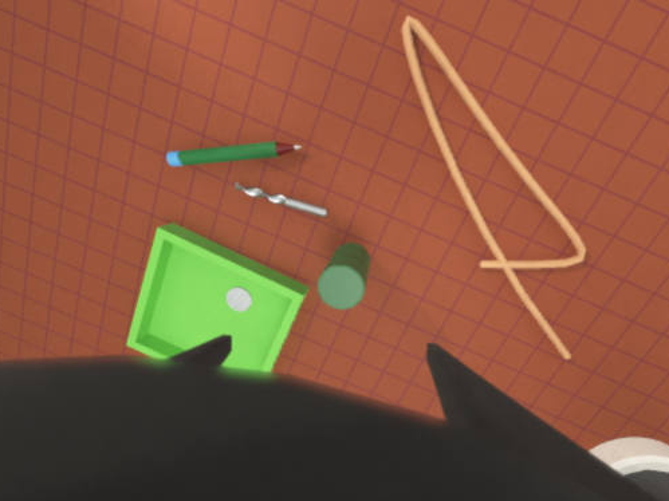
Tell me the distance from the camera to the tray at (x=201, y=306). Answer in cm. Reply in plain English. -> It's roughly 27.2 centimeters from the lens.
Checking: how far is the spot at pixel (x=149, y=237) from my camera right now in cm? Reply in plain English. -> About 26.7 centimeters from the camera.
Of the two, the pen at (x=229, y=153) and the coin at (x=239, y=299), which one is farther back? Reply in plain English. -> The coin is the farther one.
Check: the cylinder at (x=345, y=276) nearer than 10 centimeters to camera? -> No.
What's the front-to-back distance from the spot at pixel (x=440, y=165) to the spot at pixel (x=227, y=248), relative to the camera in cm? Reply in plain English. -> 4.3 centimeters, approximately.
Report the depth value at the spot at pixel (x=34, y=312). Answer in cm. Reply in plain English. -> The camera is 30.7 centimeters from the spot at pixel (x=34, y=312).
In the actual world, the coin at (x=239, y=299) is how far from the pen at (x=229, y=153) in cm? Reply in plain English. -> Somewhere around 11.0 centimeters.
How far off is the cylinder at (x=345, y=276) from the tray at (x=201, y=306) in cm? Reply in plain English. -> ~14.4 centimeters
